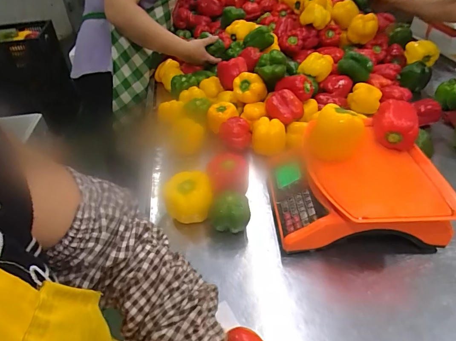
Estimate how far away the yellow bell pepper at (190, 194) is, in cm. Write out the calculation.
Edge pixels: (187, 170), (187, 224)
True size: about 11.1 cm
Apparent size = 224 - 170 = 54 px
Focal length: about 330 px
Depth = focal length * true size / apparent size = 330 * 11.1 / 54 = 67.8 cm
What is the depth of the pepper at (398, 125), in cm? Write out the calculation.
Edge pixels: (395, 99), (395, 150)
True size: about 9.9 cm
Apparent size = 150 - 99 = 51 px
Depth = focal length * true size / apparent size = 330 * 9.9 / 51 = 64.1 cm
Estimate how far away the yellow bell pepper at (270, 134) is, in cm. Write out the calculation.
Edge pixels: (267, 117), (267, 157)
True size: about 10.0 cm
Apparent size = 157 - 117 = 40 px
Depth = focal length * true size / apparent size = 330 * 10.0 / 40 = 82.5 cm
